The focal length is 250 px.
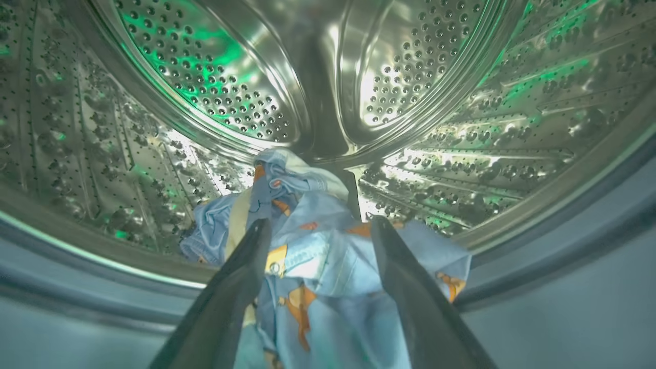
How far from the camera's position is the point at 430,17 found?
0.305 m

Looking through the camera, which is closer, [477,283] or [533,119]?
[477,283]

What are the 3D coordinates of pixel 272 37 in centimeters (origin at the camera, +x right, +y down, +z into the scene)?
(-7.1, -18.0, 32.0)

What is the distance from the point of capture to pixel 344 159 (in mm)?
419

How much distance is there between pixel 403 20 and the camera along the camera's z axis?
310 millimetres

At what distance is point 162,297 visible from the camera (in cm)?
15.2

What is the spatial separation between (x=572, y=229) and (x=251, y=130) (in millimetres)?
369

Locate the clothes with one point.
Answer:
(318, 267)

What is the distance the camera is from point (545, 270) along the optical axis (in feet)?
0.392

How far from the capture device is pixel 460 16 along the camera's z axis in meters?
0.296

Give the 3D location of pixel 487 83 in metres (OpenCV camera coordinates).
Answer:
(0.196, -0.115, 0.302)

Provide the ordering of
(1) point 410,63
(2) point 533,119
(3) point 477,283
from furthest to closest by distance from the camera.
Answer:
1. (1) point 410,63
2. (2) point 533,119
3. (3) point 477,283

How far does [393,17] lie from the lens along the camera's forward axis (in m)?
0.307

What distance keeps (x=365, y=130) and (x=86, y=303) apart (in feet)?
1.174

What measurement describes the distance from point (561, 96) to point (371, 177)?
9.36 inches

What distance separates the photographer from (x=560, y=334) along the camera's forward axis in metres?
0.101

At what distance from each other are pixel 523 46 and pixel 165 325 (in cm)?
40.4

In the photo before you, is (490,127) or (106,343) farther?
(490,127)
